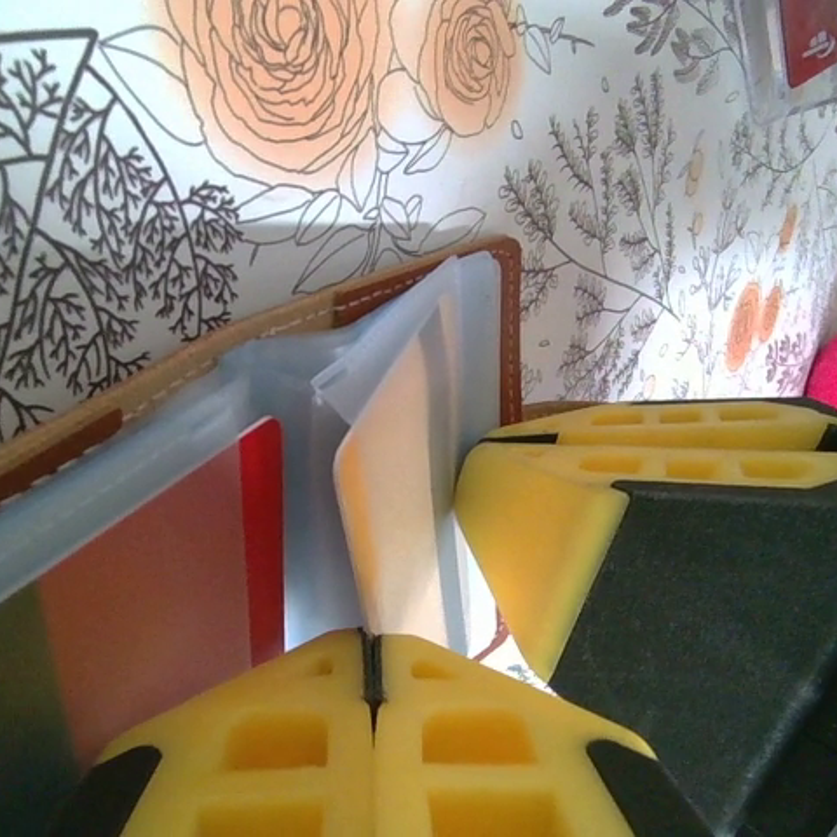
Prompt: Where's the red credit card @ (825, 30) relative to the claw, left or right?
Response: Right.

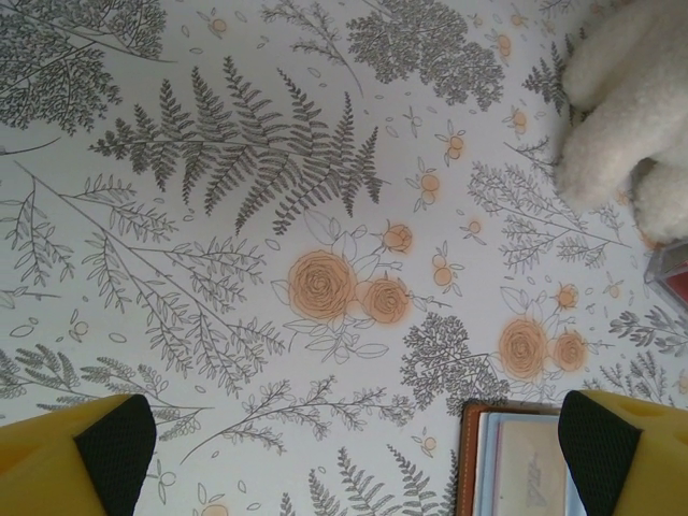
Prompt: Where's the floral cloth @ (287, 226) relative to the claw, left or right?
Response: Left.

